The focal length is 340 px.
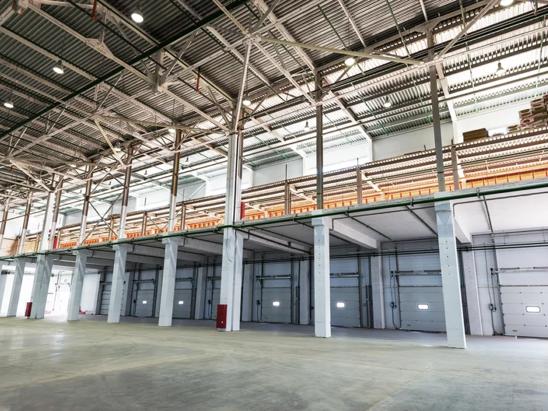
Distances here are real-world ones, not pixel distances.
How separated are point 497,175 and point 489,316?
27.3 feet

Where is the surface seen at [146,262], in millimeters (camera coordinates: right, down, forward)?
(-11462, 5183, 30943)

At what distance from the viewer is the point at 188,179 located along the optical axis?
33796mm

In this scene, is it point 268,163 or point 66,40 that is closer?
point 66,40

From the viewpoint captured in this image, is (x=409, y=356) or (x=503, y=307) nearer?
(x=409, y=356)

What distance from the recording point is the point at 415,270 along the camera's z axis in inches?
852

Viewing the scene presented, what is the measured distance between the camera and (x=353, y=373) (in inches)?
287

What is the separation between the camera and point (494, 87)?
17344mm

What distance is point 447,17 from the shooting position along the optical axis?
1459 cm

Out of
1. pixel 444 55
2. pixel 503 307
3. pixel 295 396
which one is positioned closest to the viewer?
pixel 295 396

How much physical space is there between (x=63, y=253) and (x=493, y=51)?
34100 millimetres

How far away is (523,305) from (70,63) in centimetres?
2708

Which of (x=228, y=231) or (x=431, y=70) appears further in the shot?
(x=228, y=231)

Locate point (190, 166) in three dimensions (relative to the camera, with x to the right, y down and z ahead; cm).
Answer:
(-734, -339, 3000)

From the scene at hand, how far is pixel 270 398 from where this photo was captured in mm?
5360

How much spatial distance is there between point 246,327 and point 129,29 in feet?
57.1

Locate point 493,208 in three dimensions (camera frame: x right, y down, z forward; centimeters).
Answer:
(970, 15, 1494)

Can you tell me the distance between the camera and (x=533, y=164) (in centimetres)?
1891

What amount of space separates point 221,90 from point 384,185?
1243cm

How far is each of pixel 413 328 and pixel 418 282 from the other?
280 cm

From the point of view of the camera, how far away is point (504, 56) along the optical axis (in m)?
16.7

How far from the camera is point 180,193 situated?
35.8 m

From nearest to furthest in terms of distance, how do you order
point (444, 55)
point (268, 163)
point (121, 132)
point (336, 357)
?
point (336, 357) → point (444, 55) → point (121, 132) → point (268, 163)
